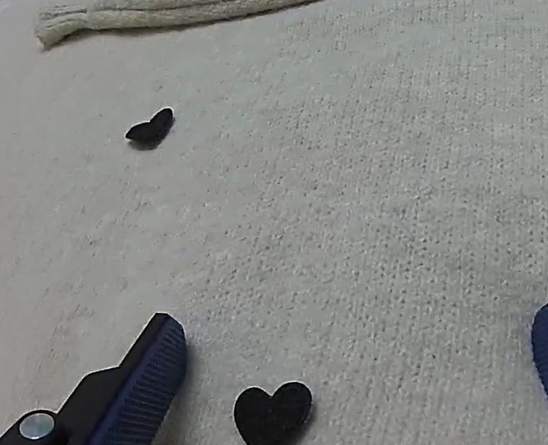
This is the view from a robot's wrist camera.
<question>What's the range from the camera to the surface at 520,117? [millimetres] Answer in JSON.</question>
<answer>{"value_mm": 133}</answer>
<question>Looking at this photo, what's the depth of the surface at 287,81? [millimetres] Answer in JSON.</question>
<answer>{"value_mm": 183}</answer>
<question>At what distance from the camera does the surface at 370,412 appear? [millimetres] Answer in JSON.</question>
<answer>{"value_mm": 102}</answer>
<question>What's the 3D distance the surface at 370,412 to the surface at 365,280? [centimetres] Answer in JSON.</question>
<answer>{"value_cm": 3.3}</answer>
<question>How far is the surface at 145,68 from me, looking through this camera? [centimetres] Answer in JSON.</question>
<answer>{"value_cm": 23.4}</answer>
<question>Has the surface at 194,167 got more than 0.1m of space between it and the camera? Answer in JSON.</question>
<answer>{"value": true}</answer>
